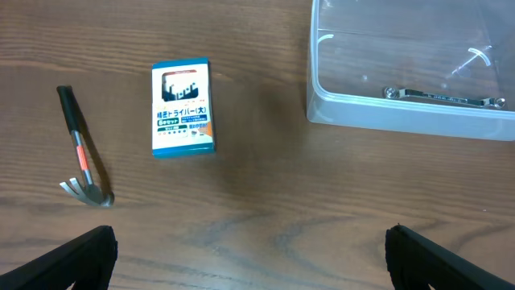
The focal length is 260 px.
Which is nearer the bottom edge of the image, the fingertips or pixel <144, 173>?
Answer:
the fingertips
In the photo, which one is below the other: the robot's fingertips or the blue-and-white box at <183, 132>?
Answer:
the robot's fingertips
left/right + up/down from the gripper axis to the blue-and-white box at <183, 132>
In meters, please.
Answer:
left 0.096 meters, down 0.059 meters
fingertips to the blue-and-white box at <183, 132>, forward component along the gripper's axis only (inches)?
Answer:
9.2 inches
